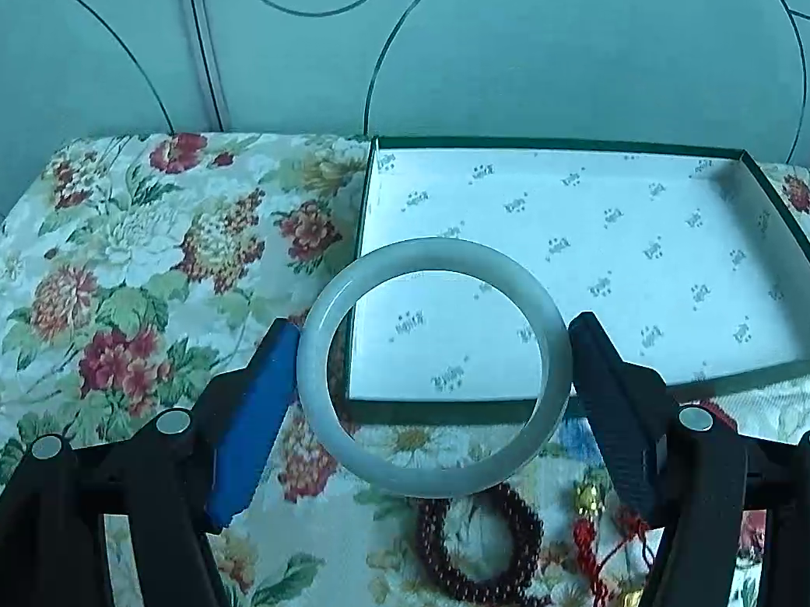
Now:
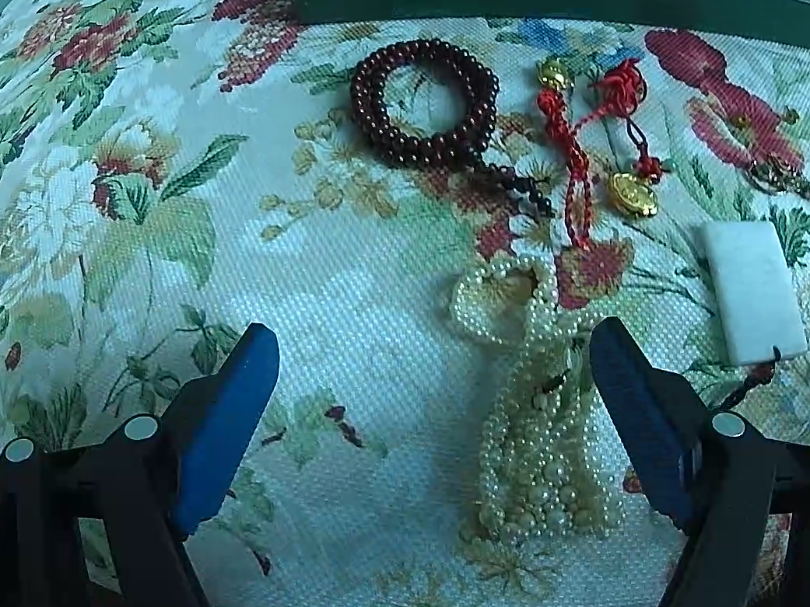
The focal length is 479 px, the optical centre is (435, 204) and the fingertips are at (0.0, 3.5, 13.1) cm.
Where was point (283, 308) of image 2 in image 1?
out of view
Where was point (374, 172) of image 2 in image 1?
[440, 603]
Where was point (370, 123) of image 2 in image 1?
[434, 566]
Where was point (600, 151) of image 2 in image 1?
[618, 571]
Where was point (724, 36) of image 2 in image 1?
[739, 395]
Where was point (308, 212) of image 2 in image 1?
out of view
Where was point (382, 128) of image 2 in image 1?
[445, 571]
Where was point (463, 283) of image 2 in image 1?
out of view
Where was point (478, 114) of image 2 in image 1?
[524, 556]
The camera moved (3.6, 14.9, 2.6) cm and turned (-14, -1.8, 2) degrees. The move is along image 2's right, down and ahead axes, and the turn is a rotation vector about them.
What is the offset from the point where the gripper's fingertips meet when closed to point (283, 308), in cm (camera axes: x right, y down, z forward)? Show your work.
Match in image 1: out of view, so can't triangulate
Depth ≈ 14.4 cm
Right of the camera ≈ -4.8 cm
Down from the camera ≈ 3.3 cm
From the fingertips = (right, down, depth) − fingertips = (-4.8, 3.3, 14.4) − (0.0, 3.5, 13.1) = (-4.8, -0.2, 1.3) cm
Would closing now pinch that exact spot? maybe
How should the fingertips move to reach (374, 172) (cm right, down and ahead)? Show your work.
Match in image 1: (440, 603)
Lens distortion: too large to triangulate
Depth ≈ 17.3 cm
Right of the camera = (x − centre x) × depth ÷ focal length = (374 − 435) × 17.3 ÷ 479 = -2.2 cm
Down from the camera = (y − centre y) × depth ÷ focal length = (172 − 204) × 17.3 ÷ 479 = -1.2 cm
From the fingertips = (right, down, depth) − fingertips = (-2.2, -1.2, 17.3) − (0.0, 3.5, 13.1) = (-2.2, -4.7, 4.2) cm
Would closing now pinch that exact spot? no
